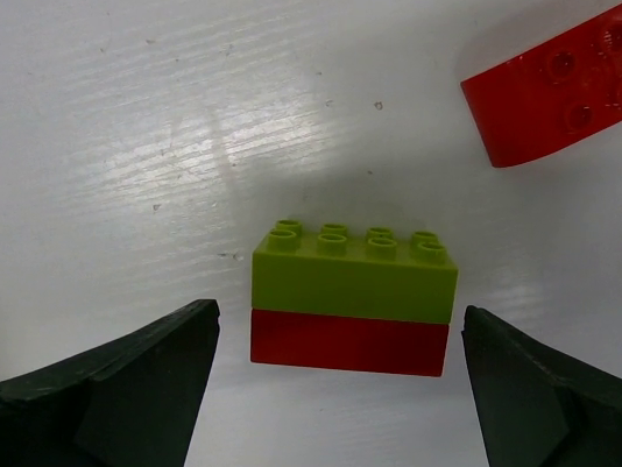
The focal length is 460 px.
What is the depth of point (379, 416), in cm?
19.4
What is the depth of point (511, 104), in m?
0.141
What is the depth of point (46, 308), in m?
0.180
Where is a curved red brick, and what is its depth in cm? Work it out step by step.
Location: (566, 79)
Edges: (553, 37), (598, 132)
Apparent size = √((598 − 553)² + (132 − 37)²) = 105 px
True size ≈ 3.2 cm
Depth = focal length × true size ÷ apparent size = 460 × 3.2 ÷ 105 = 14.0 cm
